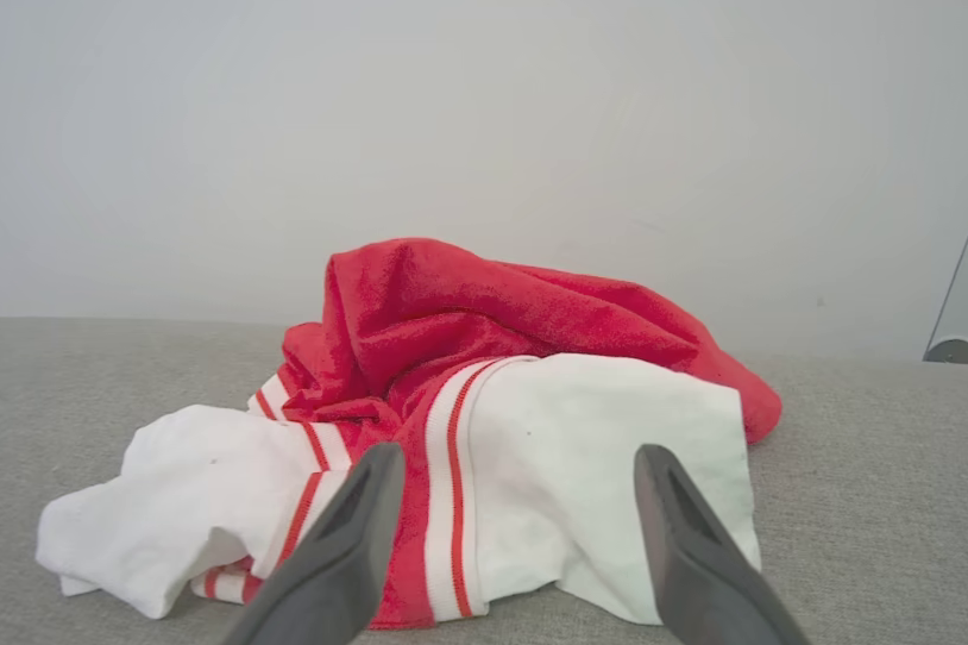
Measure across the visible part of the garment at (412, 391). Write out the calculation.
Real size ≈ 14.1 cm
Edges: (402, 626), (420, 241)
Size in the image = √((420 - 402)² + (626 - 241)²) = 385 px
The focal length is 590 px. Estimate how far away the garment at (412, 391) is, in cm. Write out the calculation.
Depth = focal length × real size / size in the image = 590 × 14.1 / 385 = 21.6 cm
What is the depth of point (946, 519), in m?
0.23
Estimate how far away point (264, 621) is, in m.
0.07
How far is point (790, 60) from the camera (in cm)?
43.4
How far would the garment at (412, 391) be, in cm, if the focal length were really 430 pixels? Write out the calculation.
Depth = focal length × real size / size in the image = 430 × 14.1 / 385 = 15.7 cm
